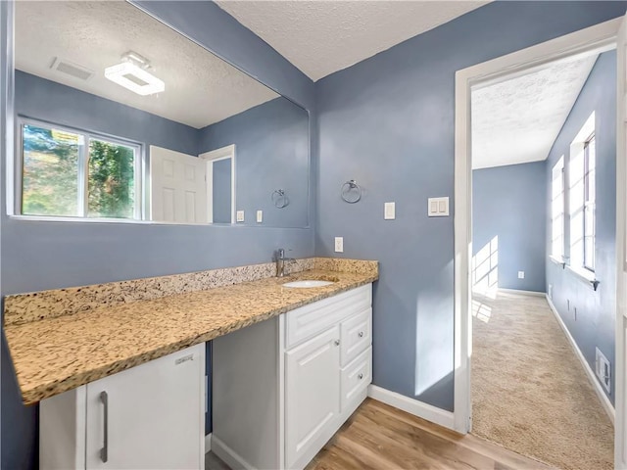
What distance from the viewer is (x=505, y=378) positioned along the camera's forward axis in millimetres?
2111

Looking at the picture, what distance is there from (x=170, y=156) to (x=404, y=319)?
1.70 metres

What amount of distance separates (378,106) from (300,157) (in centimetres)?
69

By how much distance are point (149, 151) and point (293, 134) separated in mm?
1118

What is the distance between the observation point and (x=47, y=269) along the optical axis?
3.13ft

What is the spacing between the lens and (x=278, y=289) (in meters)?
1.45

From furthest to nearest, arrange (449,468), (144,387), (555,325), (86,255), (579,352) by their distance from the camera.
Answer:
(555,325)
(579,352)
(449,468)
(86,255)
(144,387)

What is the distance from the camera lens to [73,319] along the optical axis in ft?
3.06

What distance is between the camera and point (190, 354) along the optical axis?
0.81 metres

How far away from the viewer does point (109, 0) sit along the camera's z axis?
3.60 ft

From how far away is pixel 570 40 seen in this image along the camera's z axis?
1277mm

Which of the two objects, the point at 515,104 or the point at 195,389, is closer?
the point at 195,389

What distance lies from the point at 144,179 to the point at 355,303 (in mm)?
1324

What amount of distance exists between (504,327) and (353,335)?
2698 millimetres

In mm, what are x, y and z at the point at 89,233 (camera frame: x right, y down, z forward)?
(-882, -6, 1048)

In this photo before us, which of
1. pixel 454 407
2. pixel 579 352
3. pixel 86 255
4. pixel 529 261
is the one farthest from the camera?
pixel 529 261

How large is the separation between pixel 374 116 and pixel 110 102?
5.11 feet

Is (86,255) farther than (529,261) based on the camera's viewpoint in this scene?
No

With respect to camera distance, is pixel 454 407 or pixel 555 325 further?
pixel 555 325

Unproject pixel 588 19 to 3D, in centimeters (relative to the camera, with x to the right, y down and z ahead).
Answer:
(129, -102, 125)

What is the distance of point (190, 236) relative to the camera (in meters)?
1.38

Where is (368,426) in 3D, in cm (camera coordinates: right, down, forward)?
(33, 116, 161)

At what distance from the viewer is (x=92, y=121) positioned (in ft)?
3.54
